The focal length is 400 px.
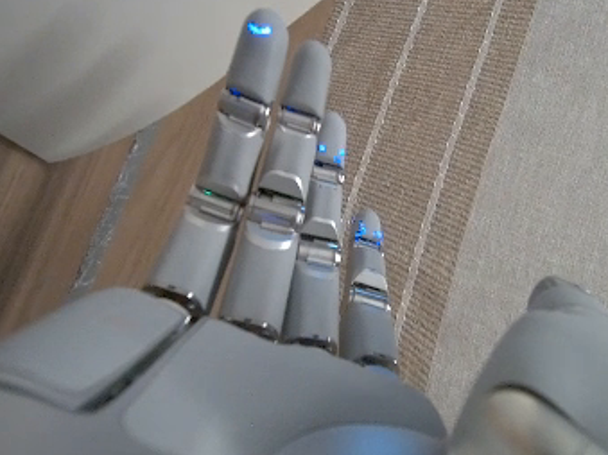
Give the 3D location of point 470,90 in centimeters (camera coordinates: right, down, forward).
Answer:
(24.8, -18.6, 57.9)

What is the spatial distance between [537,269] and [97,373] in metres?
0.561

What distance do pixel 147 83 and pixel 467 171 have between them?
1.412 ft

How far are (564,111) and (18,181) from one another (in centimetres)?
63.5

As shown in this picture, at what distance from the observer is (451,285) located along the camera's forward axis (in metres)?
0.514

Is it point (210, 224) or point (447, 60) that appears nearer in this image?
point (210, 224)

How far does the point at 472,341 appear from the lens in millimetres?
494

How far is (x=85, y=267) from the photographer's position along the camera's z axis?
0.271 metres

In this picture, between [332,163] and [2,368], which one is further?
[332,163]

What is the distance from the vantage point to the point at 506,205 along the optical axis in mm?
531

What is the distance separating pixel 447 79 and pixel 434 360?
37.6 centimetres

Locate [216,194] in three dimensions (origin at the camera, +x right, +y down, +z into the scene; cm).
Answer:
(-2.2, -0.8, 10.9)

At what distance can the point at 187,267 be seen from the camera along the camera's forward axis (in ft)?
0.316

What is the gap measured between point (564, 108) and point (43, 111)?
24.45 inches

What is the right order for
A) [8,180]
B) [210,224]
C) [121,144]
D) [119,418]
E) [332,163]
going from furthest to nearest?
[121,144] → [8,180] → [332,163] → [210,224] → [119,418]

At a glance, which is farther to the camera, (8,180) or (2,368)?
(8,180)

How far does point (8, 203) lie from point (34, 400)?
0.185m

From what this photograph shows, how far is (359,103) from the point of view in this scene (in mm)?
593

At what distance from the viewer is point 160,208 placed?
33.2 centimetres

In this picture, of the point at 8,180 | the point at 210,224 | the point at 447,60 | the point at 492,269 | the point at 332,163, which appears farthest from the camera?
the point at 447,60

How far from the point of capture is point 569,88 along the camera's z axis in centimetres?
56.3

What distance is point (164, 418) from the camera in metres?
0.061

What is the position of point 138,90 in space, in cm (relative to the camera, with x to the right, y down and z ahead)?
(-10.0, -7.7, 26.6)
